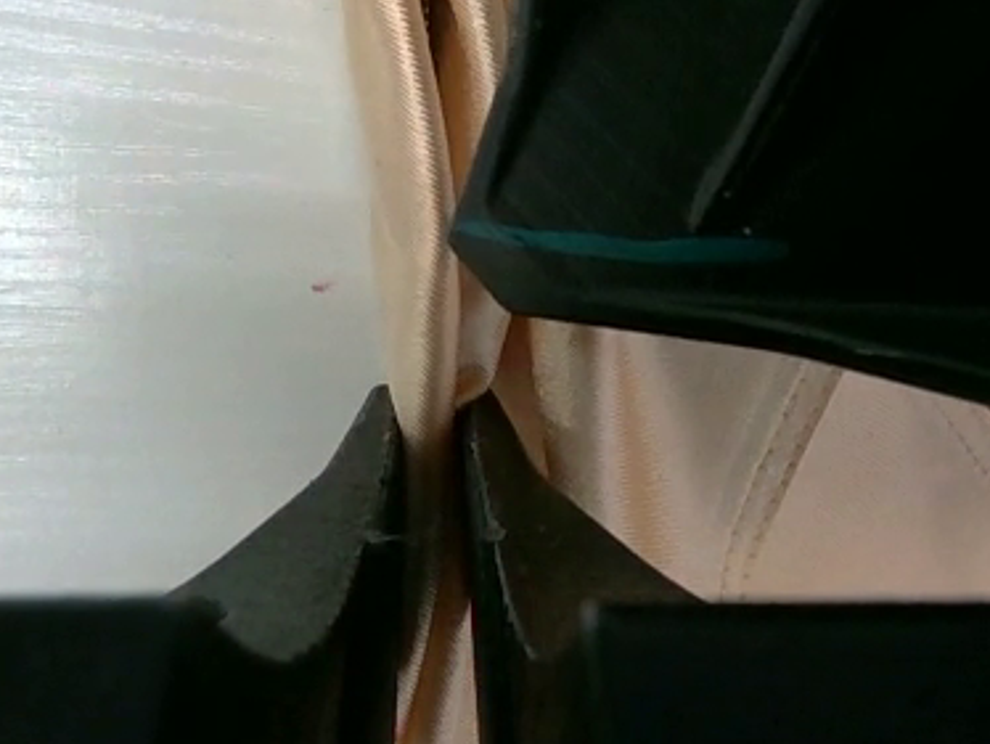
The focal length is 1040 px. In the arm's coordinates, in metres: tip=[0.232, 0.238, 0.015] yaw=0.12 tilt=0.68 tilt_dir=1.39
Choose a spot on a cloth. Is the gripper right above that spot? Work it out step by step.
Cloth: pixel (763, 477)
Where the gripper would land: (431, 419)
Offset right in the image ~ 0.057 m
Offset up in the image ~ -0.017 m
Image right, in the arm's axes = (cos(yaw), sin(yaw)) = (cos(0.12), sin(0.12)) = (0.993, 0.120)
Image up, in the arm's axes = (-sin(yaw), cos(yaw)) = (-0.120, 0.993)
Move = offset right * image right + offset up * image up = 0.057 * (0.993, 0.120) + (-0.017) * (-0.120, 0.993) = (0.059, -0.010) m
Goal = tip + move = (0.232, 0.238) + (0.059, -0.010) = (0.291, 0.228) m
Distance to move = sqrt(0.059**2 + (-0.010)**2) = 0.060 m
Lined up (within 0.02 m)? 0.060 >= 0.02, so no
